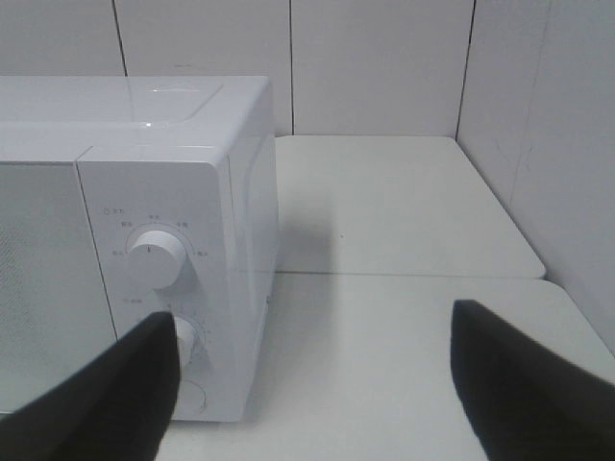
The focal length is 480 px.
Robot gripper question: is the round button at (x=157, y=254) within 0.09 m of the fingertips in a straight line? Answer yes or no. No.
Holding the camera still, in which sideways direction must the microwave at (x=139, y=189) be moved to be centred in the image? Right.
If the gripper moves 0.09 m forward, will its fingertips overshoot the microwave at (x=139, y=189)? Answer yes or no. No.
